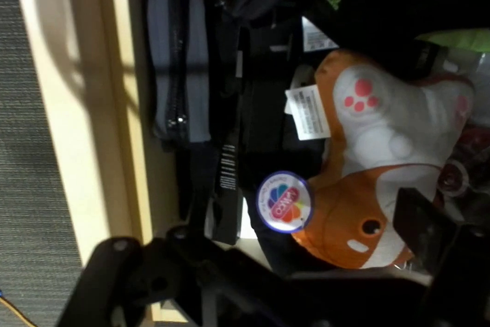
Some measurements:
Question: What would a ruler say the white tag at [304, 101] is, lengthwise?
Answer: I make the white tag at [304, 101] about 3.2 centimeters.

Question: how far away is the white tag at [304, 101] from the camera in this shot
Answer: Its depth is about 20.4 centimeters.

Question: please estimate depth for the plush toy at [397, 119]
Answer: It's 17.7 centimeters away.

